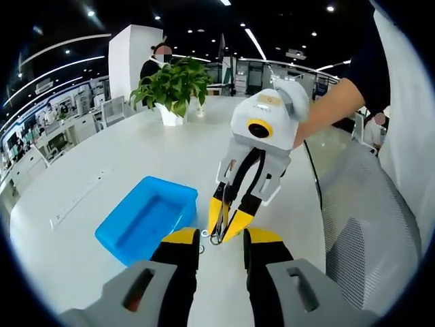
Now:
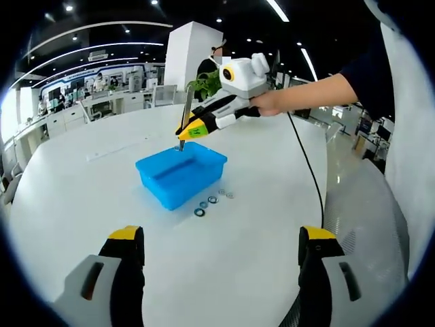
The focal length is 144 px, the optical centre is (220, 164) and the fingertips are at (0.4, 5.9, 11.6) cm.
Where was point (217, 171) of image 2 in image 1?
[191, 211]
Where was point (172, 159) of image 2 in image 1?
[134, 207]
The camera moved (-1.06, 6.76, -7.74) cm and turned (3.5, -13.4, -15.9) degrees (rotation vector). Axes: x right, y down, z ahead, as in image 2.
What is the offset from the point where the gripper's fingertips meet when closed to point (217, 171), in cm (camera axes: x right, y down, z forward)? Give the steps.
Match in image 1: (191, 211)
Lens distortion: small
With the camera's turn undone = (191, 211) rotated by (-3.5, 13.4, 15.9) degrees = (212, 214)
Shift in y = 214 − 171 = 43 px
Pixels from centre = 214 − 164 = 50 px
Depth = (focal length × move down − pixels from centre × move ahead) ÷ shift = (144 × 6.76 − 50 × (-7.74)) ÷ 43 = (973.44 − (-387)) ÷ 43 = 1360.44 ÷ 43 = 31.6 cm
Right of the camera ≈ -0.5 cm
Down from the camera ≈ 1.6 cm
Offset = (right, down, depth) − fingertips = (-0.5, 1.6, 31.6) − (0.4, 5.9, 11.6) = (-0.9, -4.3, 20.0) cm
If I closed now, would that point be between the fingertips? no
